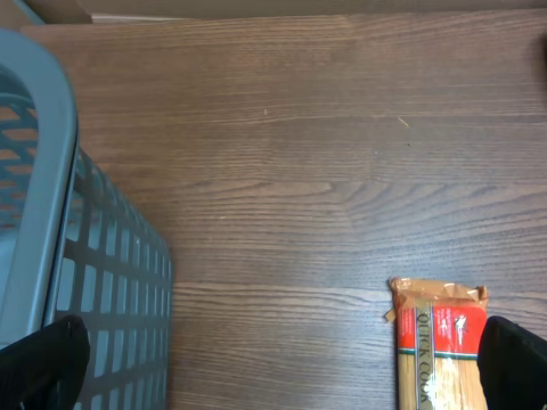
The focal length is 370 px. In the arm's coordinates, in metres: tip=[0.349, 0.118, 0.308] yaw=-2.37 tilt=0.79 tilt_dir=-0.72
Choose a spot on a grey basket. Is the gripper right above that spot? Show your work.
Grey basket: pixel (39, 249)
Where the gripper would land: (300, 335)
Gap right in the image ≈ -0.099 m
Gap up in the image ≈ 0.033 m
Image right, in the arm's axes = (cos(yaw), sin(yaw)) = (cos(-2.37), sin(-2.37)) = (-0.717, -0.697)
Image up, in the arm's axes = (-sin(yaw), cos(yaw)) = (0.697, -0.717)
Move = gap right * image right + gap up * image up = -0.099 * (-0.717, -0.697) + 0.033 * (0.697, -0.717) = (0.094, 0.045) m
Goal = tip + move = (0.349, 0.118) + (0.094, 0.045) = (0.443, 0.163) m
Length of the move = sqrt(0.094^2 + 0.045^2) = 0.104 m
Lined up (within 0.02 m)? 0.104 >= 0.02, so no
